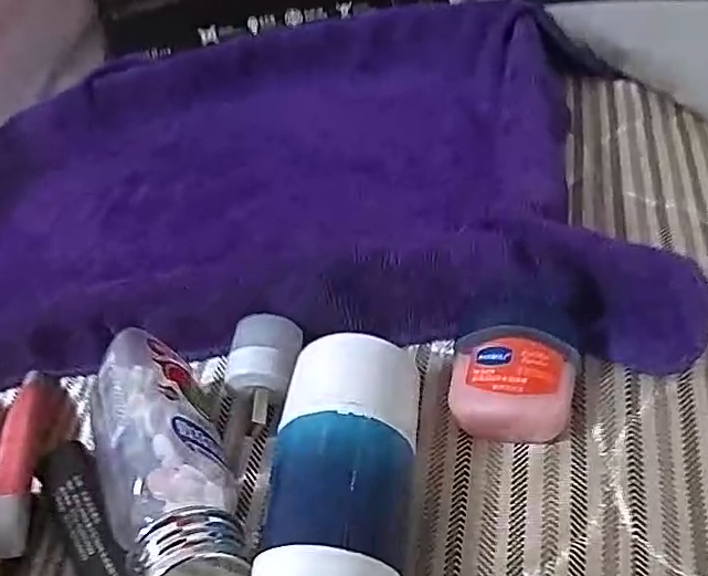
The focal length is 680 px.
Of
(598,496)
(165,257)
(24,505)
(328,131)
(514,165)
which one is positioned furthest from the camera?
(328,131)

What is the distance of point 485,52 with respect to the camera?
317mm

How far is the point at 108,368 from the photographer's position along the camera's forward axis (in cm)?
19.4

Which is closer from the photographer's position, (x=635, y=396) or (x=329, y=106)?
(x=635, y=396)

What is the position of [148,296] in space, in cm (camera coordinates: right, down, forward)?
(-6.7, 0.0, 21.5)

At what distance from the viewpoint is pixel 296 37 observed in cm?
36.1

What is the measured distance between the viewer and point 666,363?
7.04 inches

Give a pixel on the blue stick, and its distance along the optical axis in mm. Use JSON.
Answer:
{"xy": [334, 492], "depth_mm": 148}

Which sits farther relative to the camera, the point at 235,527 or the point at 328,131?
the point at 328,131

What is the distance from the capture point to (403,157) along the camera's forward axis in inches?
11.42

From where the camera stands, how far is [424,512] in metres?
0.17

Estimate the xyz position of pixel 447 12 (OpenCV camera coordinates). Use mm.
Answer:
(39, -146, 336)

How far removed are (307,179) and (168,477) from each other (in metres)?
0.16

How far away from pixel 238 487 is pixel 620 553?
111 mm

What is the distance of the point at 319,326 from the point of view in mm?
212

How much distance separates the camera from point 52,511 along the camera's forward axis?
198mm

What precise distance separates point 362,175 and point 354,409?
0.15m

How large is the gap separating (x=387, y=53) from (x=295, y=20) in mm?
121
